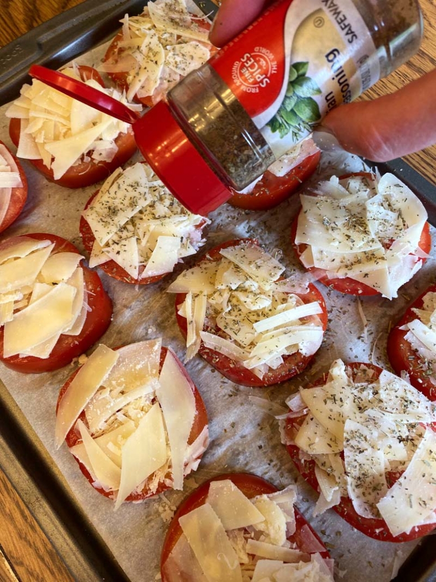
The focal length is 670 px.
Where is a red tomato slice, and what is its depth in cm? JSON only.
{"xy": [249, 490], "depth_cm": 30.5}
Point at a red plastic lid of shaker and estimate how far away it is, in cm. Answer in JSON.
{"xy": [153, 143], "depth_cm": 24.0}
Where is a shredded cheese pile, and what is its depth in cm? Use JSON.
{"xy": [132, 420], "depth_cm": 30.4}
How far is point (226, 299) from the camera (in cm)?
32.0
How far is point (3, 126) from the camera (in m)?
0.358
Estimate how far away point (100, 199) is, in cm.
33.5
